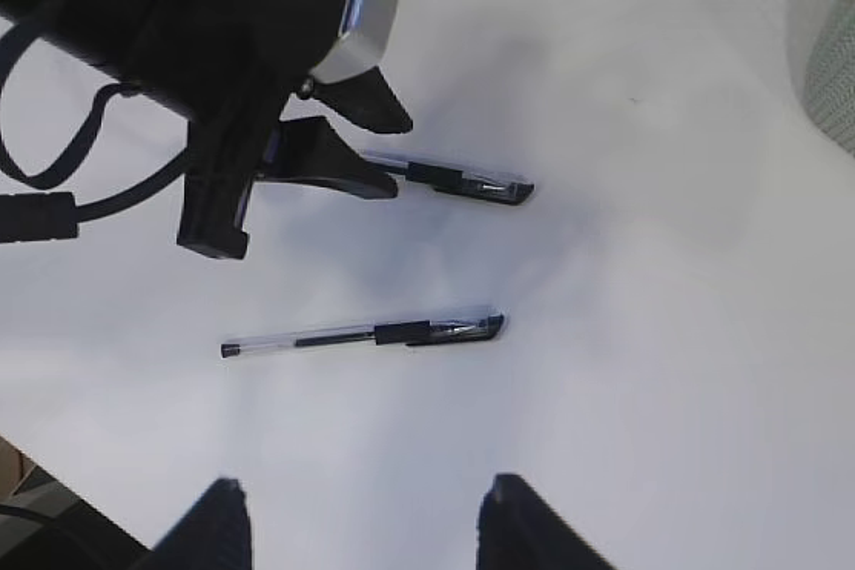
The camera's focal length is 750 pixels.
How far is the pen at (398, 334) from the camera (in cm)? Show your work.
Physical span ≈ 15.0 cm
Opposite edges: (221, 352), (502, 325)
Apparent span = sqrt((502 - 221)^2 + (352 - 325)^2) = 282 px
Depth = focal length * physical span / apparent span = 750 * 15.0 / 282 = 39.9 cm
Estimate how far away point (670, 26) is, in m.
0.411
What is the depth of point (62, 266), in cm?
42.8
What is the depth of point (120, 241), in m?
0.427
